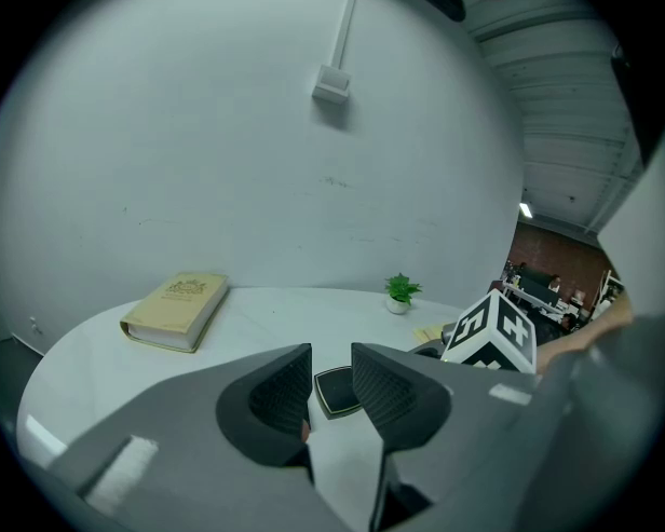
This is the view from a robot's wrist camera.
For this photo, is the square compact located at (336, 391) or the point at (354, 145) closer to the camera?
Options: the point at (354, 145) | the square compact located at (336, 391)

the square compact located at (336, 391)

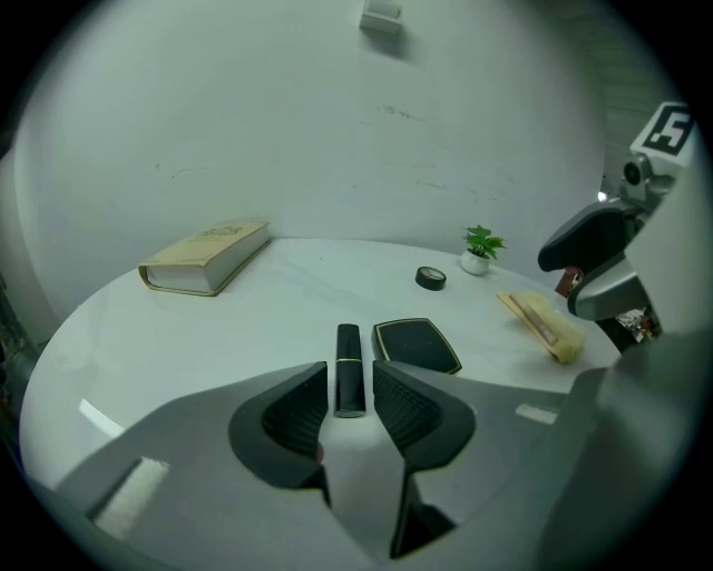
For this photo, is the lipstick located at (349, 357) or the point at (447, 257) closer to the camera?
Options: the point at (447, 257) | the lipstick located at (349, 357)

the lipstick located at (349, 357)

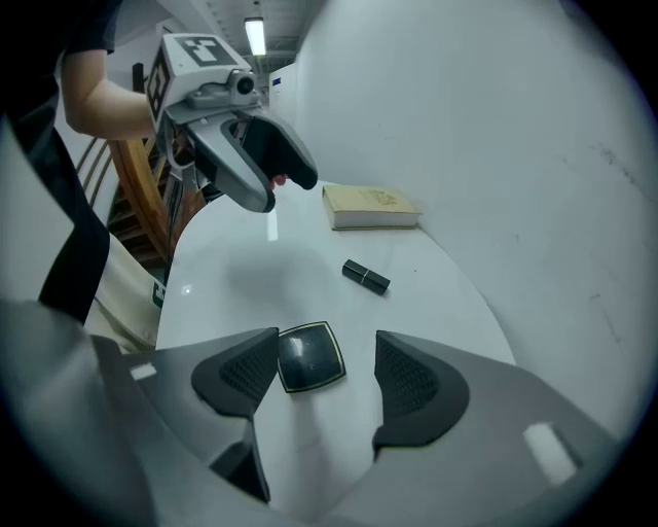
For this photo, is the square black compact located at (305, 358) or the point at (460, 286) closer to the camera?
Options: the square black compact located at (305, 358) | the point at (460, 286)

the square black compact located at (305, 358)

